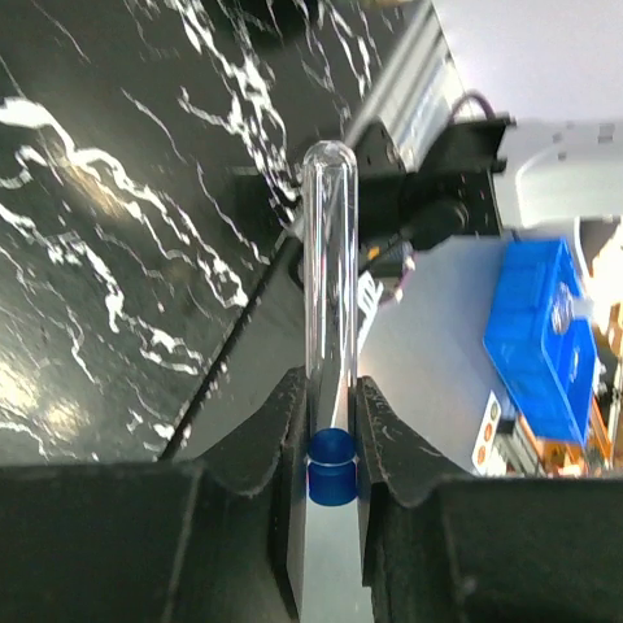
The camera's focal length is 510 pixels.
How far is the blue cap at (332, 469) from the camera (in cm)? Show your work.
True span ≈ 1.8 cm
Edge pixels: (332, 428), (332, 505)
Span in pixels = 505 - 428 = 77 px
Distance = focal length * true span / span in pixels = 510 * 1.8 / 77 = 11.9 cm
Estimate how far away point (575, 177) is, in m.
0.321
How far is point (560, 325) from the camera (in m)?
0.740
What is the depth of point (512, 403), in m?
0.818
